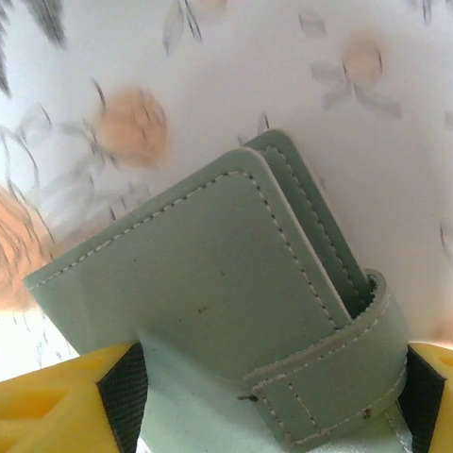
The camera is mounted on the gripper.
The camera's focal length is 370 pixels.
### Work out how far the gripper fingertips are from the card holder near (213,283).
3.1 cm.

